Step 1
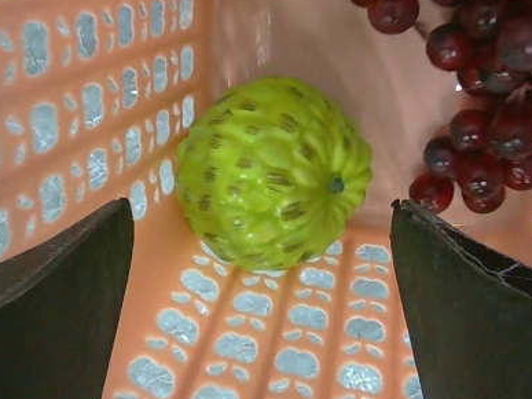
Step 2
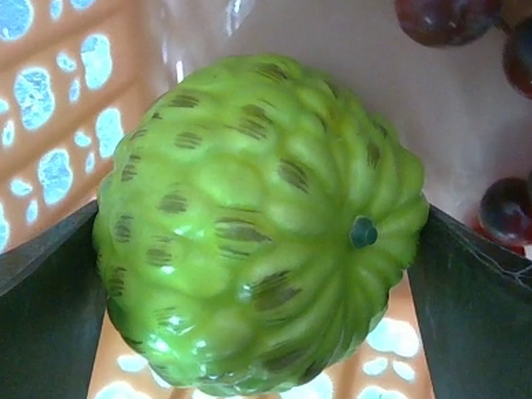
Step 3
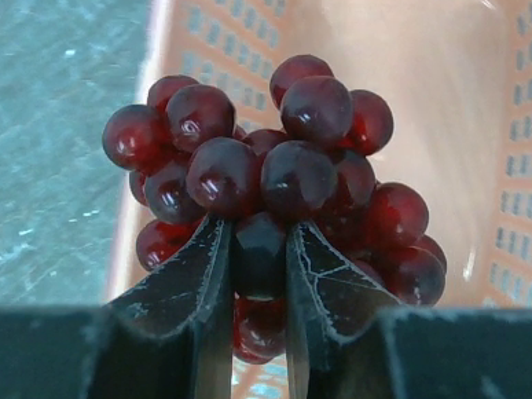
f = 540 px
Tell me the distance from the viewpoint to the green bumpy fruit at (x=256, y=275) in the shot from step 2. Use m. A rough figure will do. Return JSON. {"estimate_m": 0.10}
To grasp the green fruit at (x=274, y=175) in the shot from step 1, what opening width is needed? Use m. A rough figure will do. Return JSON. {"estimate_m": 0.07}
